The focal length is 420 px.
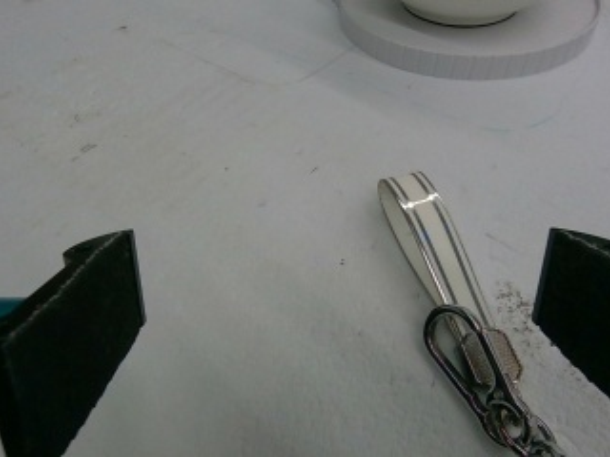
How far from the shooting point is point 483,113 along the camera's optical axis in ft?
0.738

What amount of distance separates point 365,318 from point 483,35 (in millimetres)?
196

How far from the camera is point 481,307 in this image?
0.149m

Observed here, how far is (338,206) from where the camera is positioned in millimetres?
188

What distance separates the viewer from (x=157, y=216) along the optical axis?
19.0 centimetres

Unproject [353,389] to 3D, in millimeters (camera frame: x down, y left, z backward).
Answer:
(53, -16, -138)

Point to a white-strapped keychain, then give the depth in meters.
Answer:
[447,286], 0.152 meters

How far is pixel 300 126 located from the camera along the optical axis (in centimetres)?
22.6

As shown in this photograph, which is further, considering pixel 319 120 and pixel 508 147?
pixel 319 120

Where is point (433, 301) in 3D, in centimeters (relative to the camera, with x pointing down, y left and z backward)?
(2.7, -4.7, -15.5)

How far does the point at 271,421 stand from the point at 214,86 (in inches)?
7.86

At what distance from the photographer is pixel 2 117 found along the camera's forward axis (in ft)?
0.817

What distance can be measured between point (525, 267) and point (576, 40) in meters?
0.167

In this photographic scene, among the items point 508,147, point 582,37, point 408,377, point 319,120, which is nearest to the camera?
point 408,377

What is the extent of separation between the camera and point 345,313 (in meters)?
0.155

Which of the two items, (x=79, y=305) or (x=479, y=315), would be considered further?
(x=479, y=315)

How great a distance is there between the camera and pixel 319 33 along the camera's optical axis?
290 mm

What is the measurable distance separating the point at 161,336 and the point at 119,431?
0.034 meters
